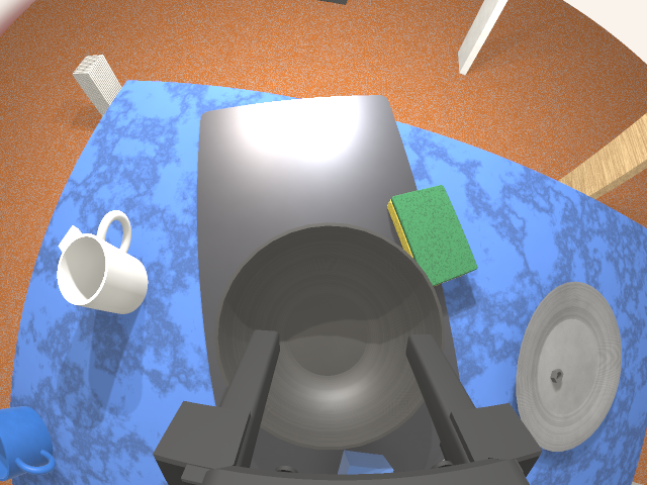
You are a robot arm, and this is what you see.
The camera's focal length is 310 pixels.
what depth is the sponge at (432, 233) at
Report lengths in cm. No need to be exact.

Depth: 31 cm.

closer one? the block at (363, 463) / the nut at (557, 374)

That's the block.

Judging from the image, how far is the nut at (557, 374) from the block at (363, 463), in cm? No need to be exact.

It comes to 27 cm.

